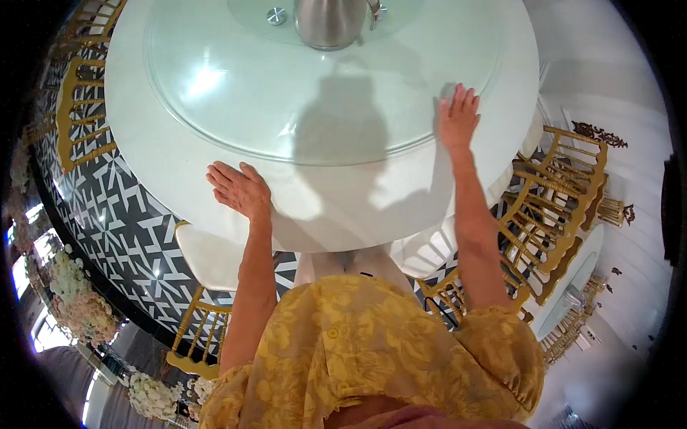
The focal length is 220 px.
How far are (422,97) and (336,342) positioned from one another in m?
0.525

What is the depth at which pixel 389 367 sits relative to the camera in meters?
0.200

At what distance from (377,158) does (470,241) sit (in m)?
0.272

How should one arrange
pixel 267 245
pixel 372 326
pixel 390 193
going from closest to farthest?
1. pixel 372 326
2. pixel 267 245
3. pixel 390 193

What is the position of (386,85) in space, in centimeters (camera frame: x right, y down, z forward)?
(9.5, -28.4, 43.3)

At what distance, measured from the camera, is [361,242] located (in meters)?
0.579

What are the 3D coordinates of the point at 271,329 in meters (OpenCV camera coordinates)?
(-0.095, 0.154, 0.242)

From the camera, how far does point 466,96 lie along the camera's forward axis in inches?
16.31

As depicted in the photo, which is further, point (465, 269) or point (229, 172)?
point (229, 172)

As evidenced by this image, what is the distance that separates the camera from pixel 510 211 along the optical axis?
867 mm

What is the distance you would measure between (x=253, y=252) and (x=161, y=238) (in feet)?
4.858

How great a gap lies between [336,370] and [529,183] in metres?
1.179

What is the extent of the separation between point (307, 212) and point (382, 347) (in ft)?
1.189

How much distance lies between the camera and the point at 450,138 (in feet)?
1.385

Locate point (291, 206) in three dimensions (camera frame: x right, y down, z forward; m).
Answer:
(-0.126, -0.009, 0.507)

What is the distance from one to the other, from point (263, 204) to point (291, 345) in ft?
1.027

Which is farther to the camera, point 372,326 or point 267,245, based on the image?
point 267,245

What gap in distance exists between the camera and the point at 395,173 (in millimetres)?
508

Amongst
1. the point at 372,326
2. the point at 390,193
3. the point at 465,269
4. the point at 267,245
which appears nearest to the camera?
the point at 372,326

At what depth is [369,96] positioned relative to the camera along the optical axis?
43.7 cm

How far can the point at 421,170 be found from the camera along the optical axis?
0.510 m

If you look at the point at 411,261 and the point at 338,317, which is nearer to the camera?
the point at 338,317

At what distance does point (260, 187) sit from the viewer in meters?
0.468
